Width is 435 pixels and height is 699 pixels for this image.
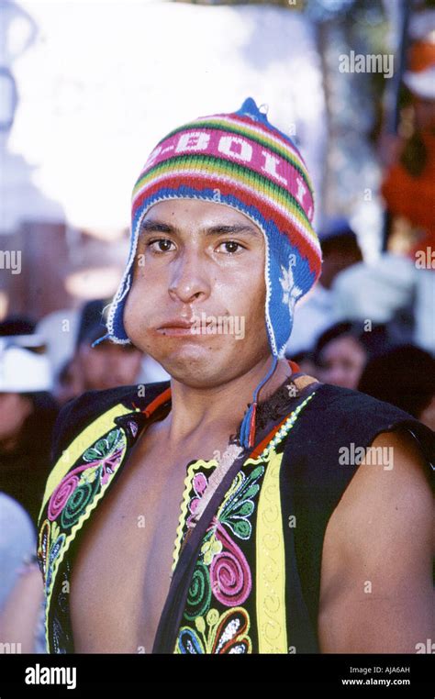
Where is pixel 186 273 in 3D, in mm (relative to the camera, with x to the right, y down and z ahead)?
(-68, -167, 1920)

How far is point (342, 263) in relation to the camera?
428 centimetres

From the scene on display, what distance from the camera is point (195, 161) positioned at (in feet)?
6.62

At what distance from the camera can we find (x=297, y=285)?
2127 mm

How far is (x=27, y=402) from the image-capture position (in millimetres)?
3785

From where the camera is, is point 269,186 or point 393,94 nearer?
point 269,186

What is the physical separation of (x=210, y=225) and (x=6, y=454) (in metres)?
2.05

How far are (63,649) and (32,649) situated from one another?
1.48ft

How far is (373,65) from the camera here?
479cm

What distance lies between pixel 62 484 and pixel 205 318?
0.60m

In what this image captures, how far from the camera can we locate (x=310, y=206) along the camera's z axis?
216 cm

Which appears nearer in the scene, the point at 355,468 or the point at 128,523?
the point at 355,468

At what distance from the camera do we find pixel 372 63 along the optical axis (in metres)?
4.82

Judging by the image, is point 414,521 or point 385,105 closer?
point 414,521

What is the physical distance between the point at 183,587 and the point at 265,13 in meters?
3.62

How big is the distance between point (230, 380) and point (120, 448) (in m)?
0.35

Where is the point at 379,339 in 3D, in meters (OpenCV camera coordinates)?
(0.72, -0.04, 3.86)

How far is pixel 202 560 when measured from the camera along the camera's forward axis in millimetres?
1777

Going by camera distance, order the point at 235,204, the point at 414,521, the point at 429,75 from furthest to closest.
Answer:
the point at 429,75 > the point at 235,204 > the point at 414,521

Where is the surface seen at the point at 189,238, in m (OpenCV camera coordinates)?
(-0.06, -0.25, 1.96)

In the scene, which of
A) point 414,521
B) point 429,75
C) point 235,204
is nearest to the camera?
point 414,521

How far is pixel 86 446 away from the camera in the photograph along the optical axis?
2242mm

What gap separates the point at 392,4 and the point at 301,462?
3420 mm
